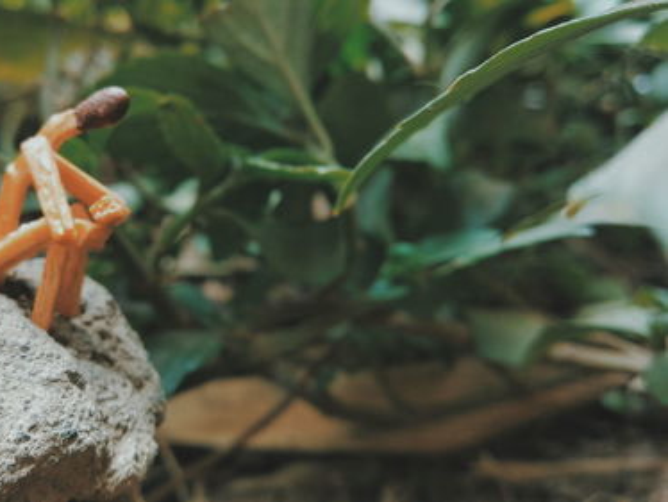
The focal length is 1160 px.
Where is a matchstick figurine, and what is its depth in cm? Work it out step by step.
Pixel: (58, 211)
Edges: (33, 320), (97, 92)
Span in the image = √((97 - 33)² + (320 - 92)²) = 237 px
Actual span ≈ 2.4 cm
Distance = focal length · actual span / span in the image = 1160 · 2.4 / 237 = 11.7 cm
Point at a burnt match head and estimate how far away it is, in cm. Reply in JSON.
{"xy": [102, 108], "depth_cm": 12.0}
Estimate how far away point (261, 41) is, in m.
0.15
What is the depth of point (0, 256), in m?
0.12
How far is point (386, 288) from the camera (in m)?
0.17
